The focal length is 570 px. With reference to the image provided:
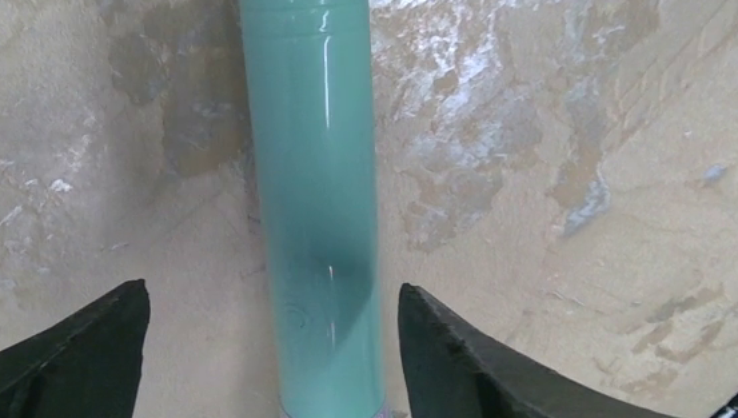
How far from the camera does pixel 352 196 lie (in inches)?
5.88

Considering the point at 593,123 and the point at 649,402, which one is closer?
the point at 593,123

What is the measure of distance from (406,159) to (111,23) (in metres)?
0.095

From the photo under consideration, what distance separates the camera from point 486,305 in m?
0.221

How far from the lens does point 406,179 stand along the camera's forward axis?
18.8 centimetres

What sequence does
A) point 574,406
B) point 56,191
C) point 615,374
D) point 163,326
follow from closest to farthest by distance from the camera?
point 574,406 < point 56,191 < point 163,326 < point 615,374

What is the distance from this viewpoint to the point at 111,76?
0.493ft

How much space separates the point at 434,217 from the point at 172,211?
8.6 centimetres

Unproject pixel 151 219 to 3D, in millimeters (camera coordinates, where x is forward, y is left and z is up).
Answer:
(172, 68, -3)

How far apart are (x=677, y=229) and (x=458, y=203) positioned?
0.090 m

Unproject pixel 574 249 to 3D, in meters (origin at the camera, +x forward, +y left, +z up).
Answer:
(0.218, -0.074, -0.014)

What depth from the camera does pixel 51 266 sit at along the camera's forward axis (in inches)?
6.71

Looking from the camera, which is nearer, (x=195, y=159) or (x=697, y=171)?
(x=195, y=159)

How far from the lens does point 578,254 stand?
8.67 inches

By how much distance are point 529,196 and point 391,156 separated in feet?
0.173

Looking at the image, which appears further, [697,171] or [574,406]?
[697,171]

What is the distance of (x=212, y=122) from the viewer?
0.536ft

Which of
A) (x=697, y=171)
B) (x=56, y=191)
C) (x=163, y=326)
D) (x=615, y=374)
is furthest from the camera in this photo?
(x=615, y=374)

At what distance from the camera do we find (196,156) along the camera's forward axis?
167 millimetres

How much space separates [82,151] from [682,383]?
0.264 metres

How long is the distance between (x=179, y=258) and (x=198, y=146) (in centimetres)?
3.9

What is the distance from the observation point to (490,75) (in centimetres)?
17.9

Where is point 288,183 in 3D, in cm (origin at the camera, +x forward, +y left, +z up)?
(14.7, 2.1, 0.7)
